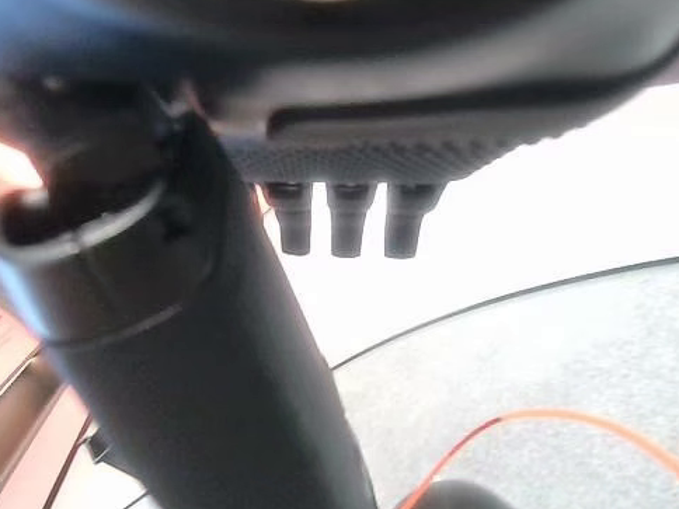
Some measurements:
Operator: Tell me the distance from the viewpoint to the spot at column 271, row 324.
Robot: Approximately 0.066 m
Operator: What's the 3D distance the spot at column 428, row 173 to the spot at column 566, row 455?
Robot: Approximately 0.160 m
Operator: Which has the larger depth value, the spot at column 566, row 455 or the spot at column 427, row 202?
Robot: The spot at column 566, row 455
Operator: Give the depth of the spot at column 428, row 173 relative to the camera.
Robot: Approximately 0.074 m
